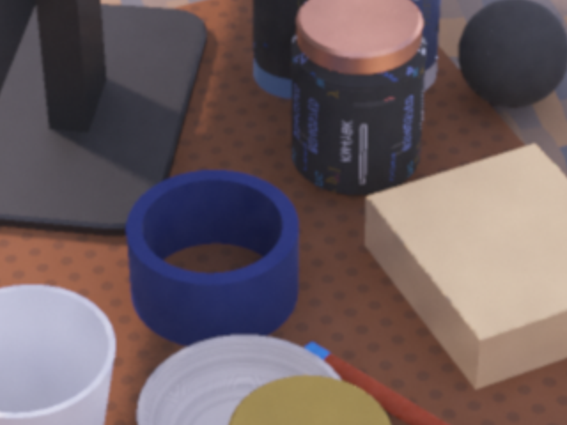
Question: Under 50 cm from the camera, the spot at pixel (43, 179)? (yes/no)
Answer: no

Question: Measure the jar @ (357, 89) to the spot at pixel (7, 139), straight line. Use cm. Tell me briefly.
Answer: Roughly 22.5 cm in a straight line.

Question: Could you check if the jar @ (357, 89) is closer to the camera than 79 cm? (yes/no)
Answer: no

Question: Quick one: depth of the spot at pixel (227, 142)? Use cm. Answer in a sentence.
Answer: Its depth is about 113.7 cm.

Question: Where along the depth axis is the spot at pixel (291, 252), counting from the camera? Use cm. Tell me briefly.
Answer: Close to 99.6 cm.

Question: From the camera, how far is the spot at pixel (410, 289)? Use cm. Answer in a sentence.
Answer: The spot at pixel (410, 289) sits about 102.5 cm away.

